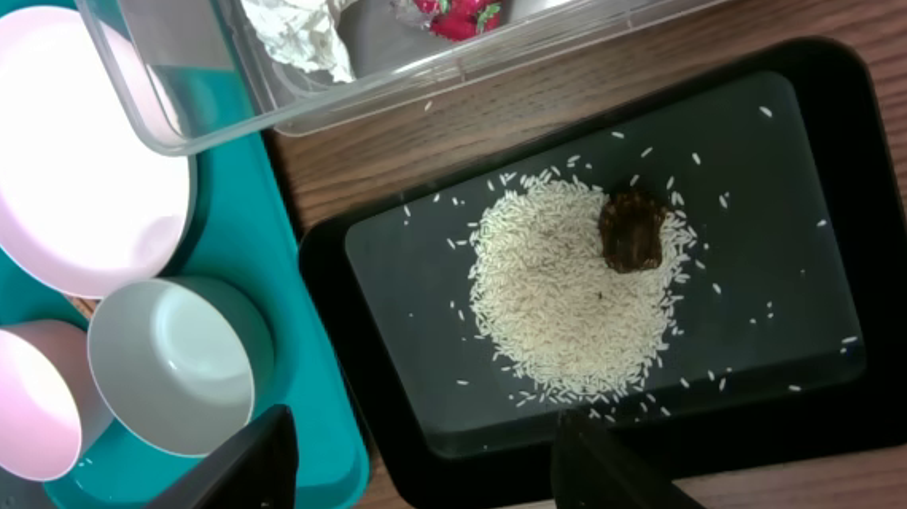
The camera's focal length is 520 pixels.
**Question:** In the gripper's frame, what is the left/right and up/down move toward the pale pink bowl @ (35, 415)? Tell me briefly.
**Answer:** It's 11.8in left and 8.3in down.

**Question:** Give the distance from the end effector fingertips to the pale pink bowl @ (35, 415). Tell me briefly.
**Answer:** Close to 17.0in.

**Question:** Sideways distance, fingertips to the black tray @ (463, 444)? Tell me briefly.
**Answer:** Probably 1.0in right.

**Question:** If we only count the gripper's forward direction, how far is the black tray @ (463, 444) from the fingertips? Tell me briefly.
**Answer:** Still 7.0in.

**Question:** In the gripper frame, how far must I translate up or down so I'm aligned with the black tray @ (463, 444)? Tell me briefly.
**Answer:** You need 7.2in down.

